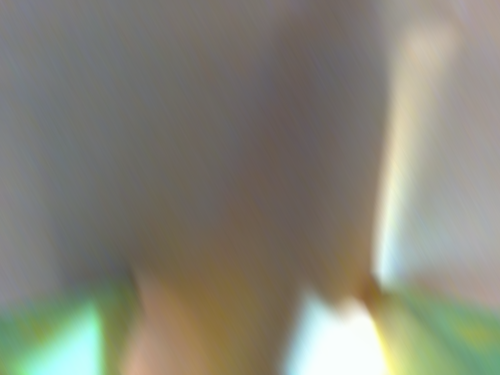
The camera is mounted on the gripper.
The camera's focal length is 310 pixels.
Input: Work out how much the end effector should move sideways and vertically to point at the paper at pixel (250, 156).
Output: 0 cm left; 4 cm up
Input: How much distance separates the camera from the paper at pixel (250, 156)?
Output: 8 cm
